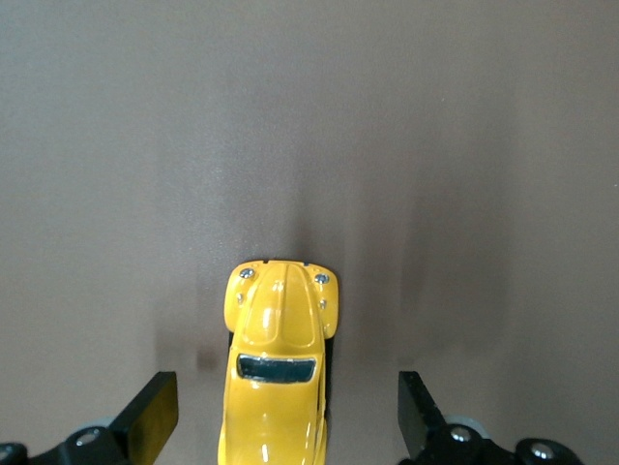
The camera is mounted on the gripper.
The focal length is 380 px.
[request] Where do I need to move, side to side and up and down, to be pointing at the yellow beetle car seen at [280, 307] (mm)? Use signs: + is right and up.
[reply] (-2, +37)
